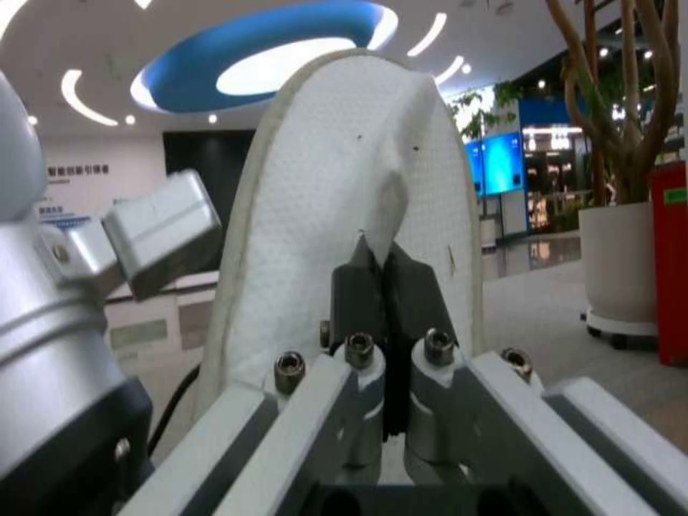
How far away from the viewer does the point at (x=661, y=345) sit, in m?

Estimated at 1.291 m.

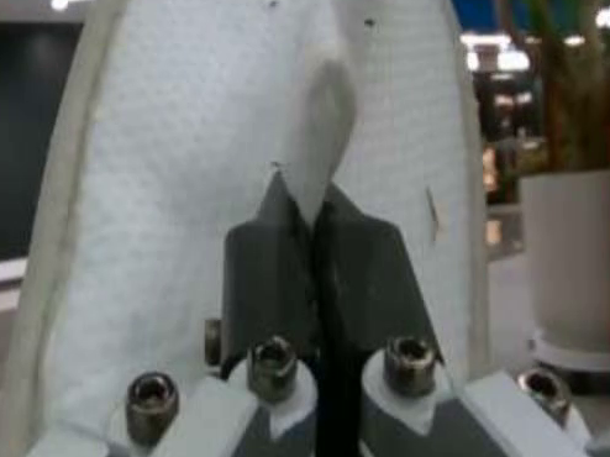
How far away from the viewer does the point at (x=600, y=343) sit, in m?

Estimated at 1.719 m.

